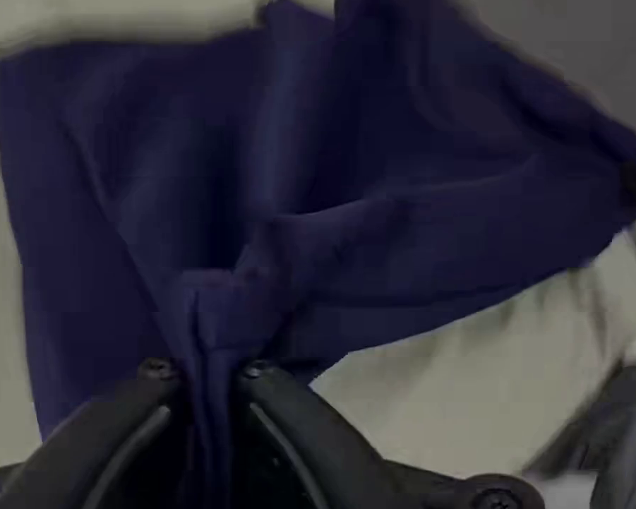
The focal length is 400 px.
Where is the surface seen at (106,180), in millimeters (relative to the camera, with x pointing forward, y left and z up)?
(179, 105, 35)

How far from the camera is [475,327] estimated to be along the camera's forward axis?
31.8cm

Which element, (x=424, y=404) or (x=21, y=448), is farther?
(x=424, y=404)

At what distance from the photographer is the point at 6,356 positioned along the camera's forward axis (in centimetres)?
17.3

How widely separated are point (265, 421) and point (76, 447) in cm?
3.9

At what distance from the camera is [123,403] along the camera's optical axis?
0.079 metres

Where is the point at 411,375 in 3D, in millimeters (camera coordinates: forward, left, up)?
(273, -67, -83)

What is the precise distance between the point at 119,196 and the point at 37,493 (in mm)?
156

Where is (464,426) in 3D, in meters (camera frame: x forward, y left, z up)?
(0.274, -0.112, -0.126)

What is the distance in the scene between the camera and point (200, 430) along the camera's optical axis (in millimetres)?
95

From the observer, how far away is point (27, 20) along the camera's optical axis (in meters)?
0.282

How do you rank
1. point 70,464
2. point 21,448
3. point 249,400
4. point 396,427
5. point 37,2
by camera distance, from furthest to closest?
point 37,2 > point 396,427 > point 21,448 > point 249,400 > point 70,464

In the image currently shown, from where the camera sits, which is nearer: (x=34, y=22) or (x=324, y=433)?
(x=324, y=433)

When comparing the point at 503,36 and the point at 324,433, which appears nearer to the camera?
the point at 324,433

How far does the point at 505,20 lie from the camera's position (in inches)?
24.44

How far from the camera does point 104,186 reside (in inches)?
6.99

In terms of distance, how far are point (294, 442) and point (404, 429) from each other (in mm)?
204

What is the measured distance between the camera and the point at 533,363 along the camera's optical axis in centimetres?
33.0

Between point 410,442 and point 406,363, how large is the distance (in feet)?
0.177

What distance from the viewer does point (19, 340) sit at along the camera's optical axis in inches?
7.10

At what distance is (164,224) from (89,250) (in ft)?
0.128

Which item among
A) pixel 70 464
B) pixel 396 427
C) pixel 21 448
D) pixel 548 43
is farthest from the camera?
pixel 548 43
